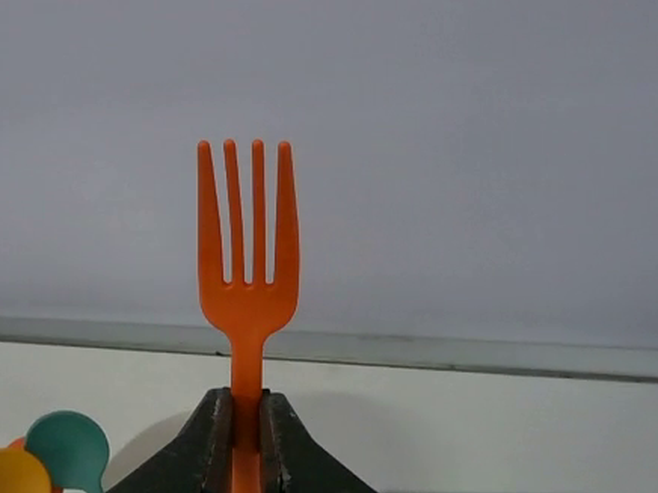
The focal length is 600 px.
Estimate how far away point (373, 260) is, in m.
0.400
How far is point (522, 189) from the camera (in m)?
0.319
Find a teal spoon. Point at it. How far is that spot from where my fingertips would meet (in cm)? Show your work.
Where the fingertips would meet: pixel (245, 405), depth ≈ 14.9 cm
Teal spoon: pixel (71, 445), depth ≈ 30.9 cm
Forward = object depth − fingertip depth = 30.9 − 14.9 = 16.0 cm
Right of the fingertips ≈ -9.0 cm
Down from the fingertips ≈ 4.4 cm
Total distance = √(forward² + right² + down²) = √(16.0² + (-9.0)² + 4.4²) = 18.9 cm
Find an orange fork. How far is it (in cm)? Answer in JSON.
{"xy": [248, 312], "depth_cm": 13.6}
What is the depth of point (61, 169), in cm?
40.3
